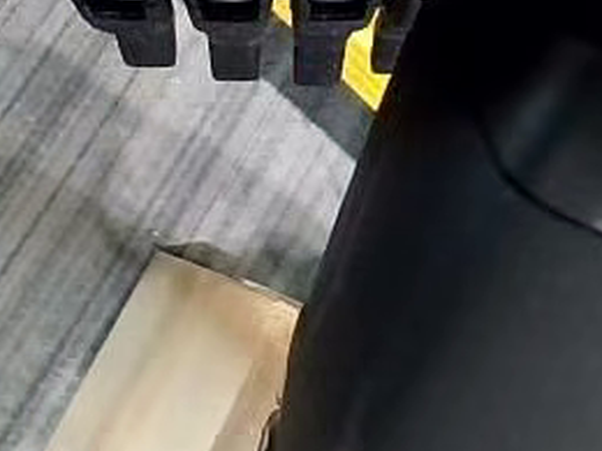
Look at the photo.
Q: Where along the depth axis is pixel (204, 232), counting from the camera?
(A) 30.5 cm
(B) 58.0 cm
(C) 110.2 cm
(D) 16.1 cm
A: (B) 58.0 cm
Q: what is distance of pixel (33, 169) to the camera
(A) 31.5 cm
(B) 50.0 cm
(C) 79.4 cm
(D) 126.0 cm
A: (B) 50.0 cm
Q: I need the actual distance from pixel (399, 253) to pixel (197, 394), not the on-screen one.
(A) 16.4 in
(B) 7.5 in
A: (A) 16.4 in
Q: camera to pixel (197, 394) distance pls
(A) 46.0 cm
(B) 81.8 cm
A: (A) 46.0 cm
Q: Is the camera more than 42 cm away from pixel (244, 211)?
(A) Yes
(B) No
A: (A) Yes
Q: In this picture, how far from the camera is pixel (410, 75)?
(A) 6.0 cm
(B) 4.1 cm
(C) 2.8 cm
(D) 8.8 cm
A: (A) 6.0 cm
